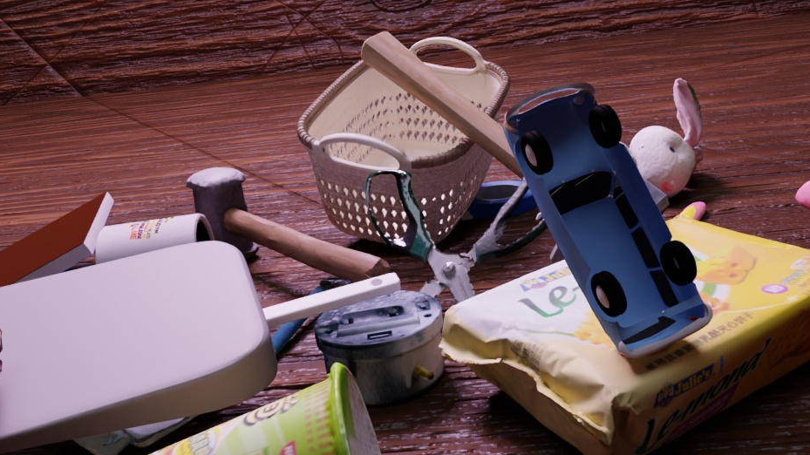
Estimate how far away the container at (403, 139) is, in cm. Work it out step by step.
Opposite edges: (300, 117), (497, 117)
True span ≈ 21.1 cm
Span in the image = 497 - 300 = 197 px
Focal length ≈ 800 px
Distance from the camera = focal length * true span / span in the image = 800 * 21.1 / 197 = 85.7 cm
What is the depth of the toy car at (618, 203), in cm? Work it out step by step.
Opposite edges: (538, 92), (674, 342)
True span ≈ 15.5 cm
Span in the image = sqrt((674 - 538)^2 + (342 - 92)^2) = 285 px
Distance from the camera = focal length * true span / span in the image = 800 * 15.5 / 285 = 43.5 cm
